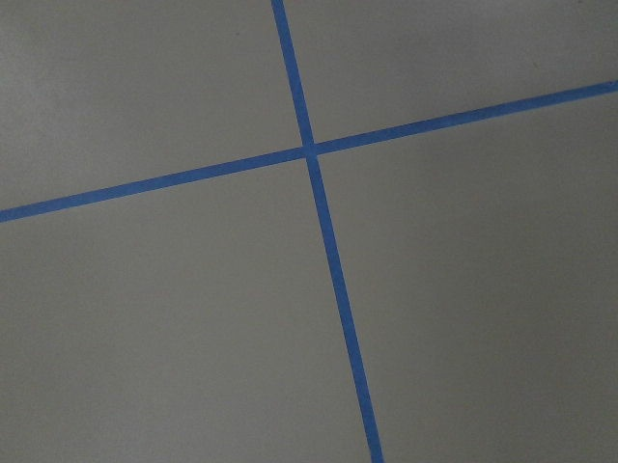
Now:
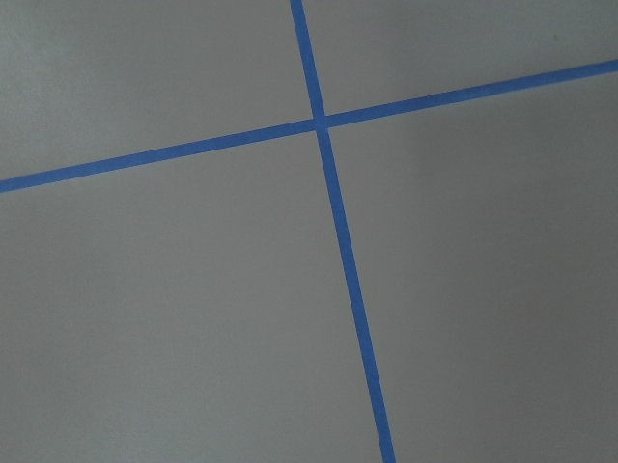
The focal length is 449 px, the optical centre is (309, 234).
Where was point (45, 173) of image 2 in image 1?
[46, 202]
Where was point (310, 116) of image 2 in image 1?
[300, 144]
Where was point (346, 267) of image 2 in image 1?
[336, 289]
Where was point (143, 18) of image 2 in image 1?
[139, 53]
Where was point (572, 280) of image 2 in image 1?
[557, 298]
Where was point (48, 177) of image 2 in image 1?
[49, 207]
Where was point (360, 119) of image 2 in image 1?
[348, 146]
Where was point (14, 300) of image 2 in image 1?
[16, 326]
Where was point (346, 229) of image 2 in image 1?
[336, 252]
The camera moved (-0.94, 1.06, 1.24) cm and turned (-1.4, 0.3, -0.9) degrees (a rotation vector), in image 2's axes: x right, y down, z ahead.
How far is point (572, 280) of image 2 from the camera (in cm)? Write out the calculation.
In image 1: (557, 298)
Lens distortion: small
With the camera's turn undone = (557, 298) rotated by (1.4, -0.3, 0.9) degrees = (552, 291)
Shift in x = 552 − 572 = -20 px
Pixels from centre = 552 − 309 = 243 px
Depth = (focal length × move right − pixels from centre × move ahead) ÷ shift = (449 × (-0.94) − 243 × 1.24) ÷ (-20) = (-422.06 − 301.32) ÷ (-20) = -723.38 ÷ (-20) = 36.2 cm
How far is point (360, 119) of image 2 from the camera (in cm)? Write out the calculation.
In image 1: (348, 146)
Lens distortion: small
With the camera's turn undone = (348, 146) rotated by (1.4, -0.3, 0.9) degrees = (347, 135)
Shift in y = 135 − 119 = 16 px
Pixels from centre = 135 − 234 = -99 px
Depth = (focal length × move down − pixels from centre × move ahead) ÷ shift = (449 × 1.06 − (-99) × 1.24) ÷ 16 = (475.94 − (-122.76)) ÷ 16 = 598.7 ÷ 16 = 37.4 cm
